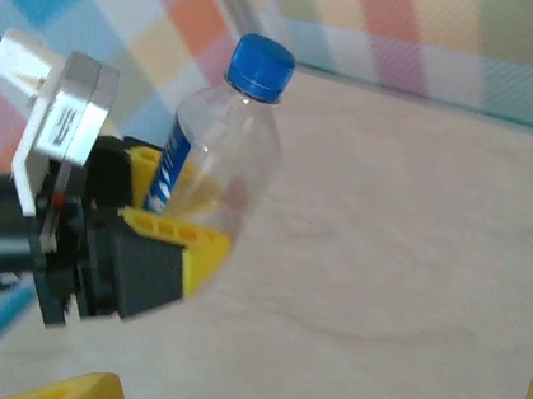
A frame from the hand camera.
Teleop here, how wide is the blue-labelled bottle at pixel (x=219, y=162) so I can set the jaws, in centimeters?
The blue-labelled bottle at pixel (x=219, y=162): about 5.8 centimeters.

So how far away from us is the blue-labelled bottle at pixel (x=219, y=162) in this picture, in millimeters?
It's about 255 millimeters away.

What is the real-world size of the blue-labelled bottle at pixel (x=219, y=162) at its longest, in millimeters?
104 millimeters or so.

